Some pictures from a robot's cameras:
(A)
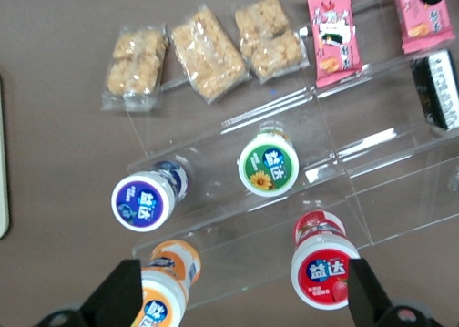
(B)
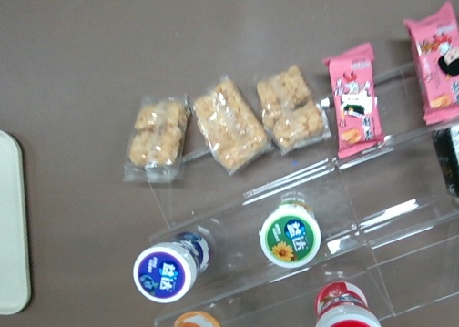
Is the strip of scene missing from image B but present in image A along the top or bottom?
Bottom.
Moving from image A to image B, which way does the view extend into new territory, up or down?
Up.
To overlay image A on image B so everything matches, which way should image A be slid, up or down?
Down.
